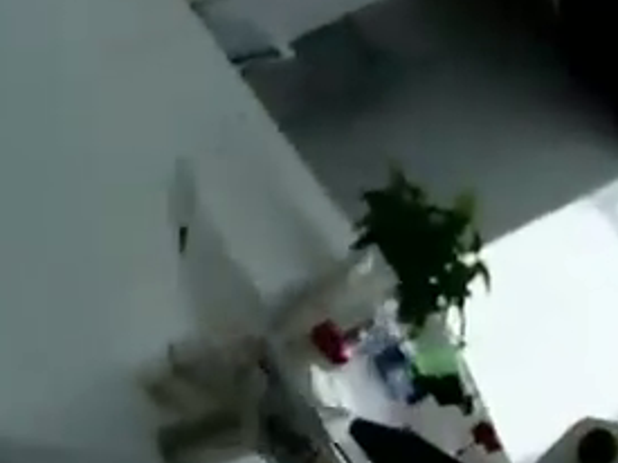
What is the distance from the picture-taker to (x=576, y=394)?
1993mm

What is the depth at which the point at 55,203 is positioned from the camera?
0.31m

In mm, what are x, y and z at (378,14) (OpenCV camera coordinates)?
(513, -1704, 3427)

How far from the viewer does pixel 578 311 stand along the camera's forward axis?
2168 millimetres

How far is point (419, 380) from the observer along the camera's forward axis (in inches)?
52.10

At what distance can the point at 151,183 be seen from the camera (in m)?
0.48

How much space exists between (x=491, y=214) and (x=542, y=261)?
1.329 ft

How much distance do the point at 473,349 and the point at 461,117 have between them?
1458 mm

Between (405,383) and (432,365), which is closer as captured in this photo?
(405,383)

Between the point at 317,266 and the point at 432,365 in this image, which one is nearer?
the point at 317,266

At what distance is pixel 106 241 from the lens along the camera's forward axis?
0.35 metres

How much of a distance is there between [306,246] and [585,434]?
800 mm

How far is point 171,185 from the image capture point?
518 mm

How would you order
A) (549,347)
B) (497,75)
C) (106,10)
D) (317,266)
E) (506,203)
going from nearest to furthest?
(106,10), (317,266), (549,347), (506,203), (497,75)

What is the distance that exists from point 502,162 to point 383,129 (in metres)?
0.80

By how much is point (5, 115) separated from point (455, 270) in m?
0.93

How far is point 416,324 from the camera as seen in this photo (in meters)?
1.06

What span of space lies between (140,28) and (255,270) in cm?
41.2

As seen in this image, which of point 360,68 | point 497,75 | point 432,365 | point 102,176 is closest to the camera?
point 102,176

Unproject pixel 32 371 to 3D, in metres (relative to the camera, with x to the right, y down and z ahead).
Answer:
(-0.154, 0.073, 0.222)

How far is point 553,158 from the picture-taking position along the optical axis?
2.56m

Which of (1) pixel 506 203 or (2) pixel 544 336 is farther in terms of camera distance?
(1) pixel 506 203

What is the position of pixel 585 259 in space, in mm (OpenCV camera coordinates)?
(1488, 126, 2265)
